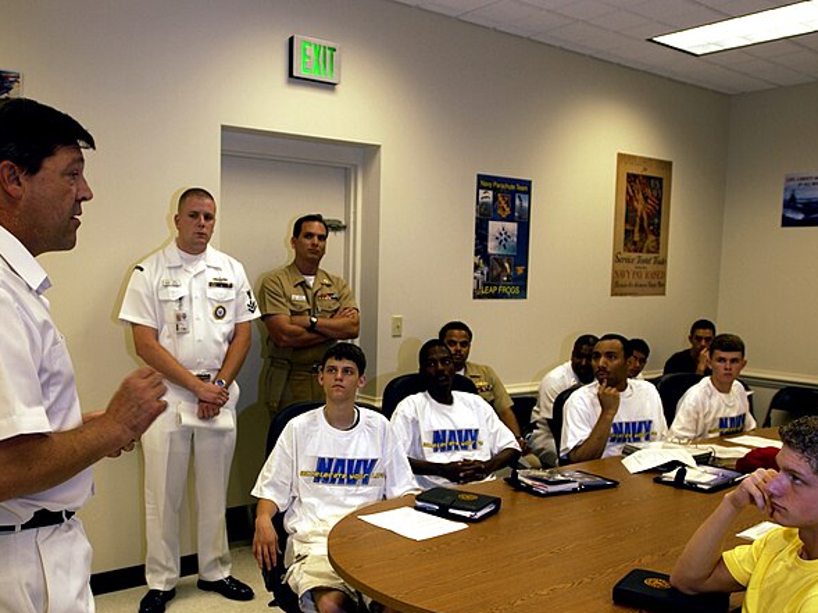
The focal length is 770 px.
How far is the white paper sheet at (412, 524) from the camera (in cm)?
229.7
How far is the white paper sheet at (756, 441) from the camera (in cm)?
355.1
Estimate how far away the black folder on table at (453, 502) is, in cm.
240.0
